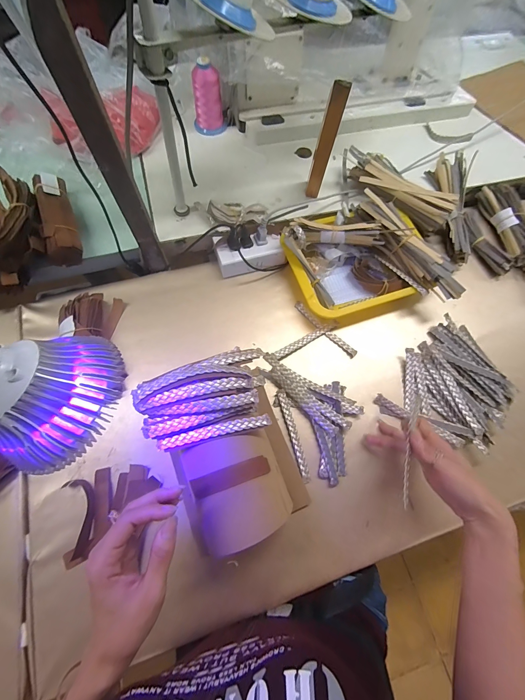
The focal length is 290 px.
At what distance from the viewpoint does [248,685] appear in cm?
20.5

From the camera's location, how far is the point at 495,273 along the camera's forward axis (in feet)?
1.792

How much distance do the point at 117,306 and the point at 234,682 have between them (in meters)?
0.475

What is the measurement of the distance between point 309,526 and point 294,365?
0.752 feet

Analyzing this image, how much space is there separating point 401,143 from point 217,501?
2.611 ft

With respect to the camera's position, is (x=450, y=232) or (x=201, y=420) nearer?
(x=201, y=420)

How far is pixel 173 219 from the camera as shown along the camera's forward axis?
20.44 inches

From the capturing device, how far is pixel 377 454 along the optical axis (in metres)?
0.424

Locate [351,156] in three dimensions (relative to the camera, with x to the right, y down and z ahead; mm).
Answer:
(171, -373, 553)

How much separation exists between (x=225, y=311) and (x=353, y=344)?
23.0 cm

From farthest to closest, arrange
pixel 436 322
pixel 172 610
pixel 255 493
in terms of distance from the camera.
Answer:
pixel 436 322
pixel 172 610
pixel 255 493

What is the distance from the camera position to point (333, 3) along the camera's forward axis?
38.9 cm

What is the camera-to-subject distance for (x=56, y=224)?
1.444 ft

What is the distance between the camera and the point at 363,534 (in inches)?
15.37

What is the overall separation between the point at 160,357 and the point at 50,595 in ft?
1.065

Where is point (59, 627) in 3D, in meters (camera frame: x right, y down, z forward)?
(-0.242, 0.332, 0.343)

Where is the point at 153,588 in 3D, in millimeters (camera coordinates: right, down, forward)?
(-89, 196, 235)

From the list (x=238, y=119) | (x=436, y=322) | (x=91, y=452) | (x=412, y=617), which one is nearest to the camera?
(x=91, y=452)

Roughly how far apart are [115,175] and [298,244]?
27.8cm

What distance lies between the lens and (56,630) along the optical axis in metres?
0.341

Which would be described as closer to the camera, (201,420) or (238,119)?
(201,420)

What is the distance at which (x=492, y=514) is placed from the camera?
0.308 m

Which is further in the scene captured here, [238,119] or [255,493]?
[238,119]
